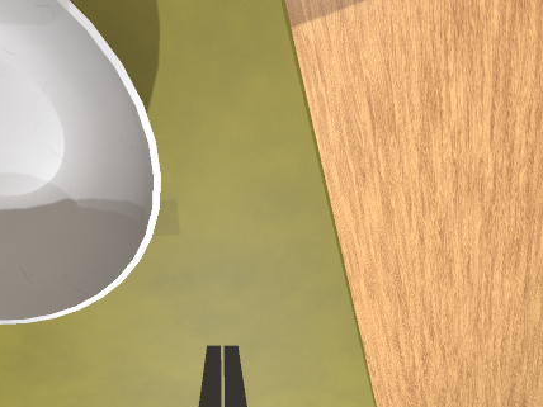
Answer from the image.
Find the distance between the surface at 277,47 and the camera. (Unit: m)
Roughly 0.197 meters.
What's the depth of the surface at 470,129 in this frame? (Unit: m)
Roughly 1.107 meters.
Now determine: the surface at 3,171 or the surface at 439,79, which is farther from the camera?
The surface at 439,79.
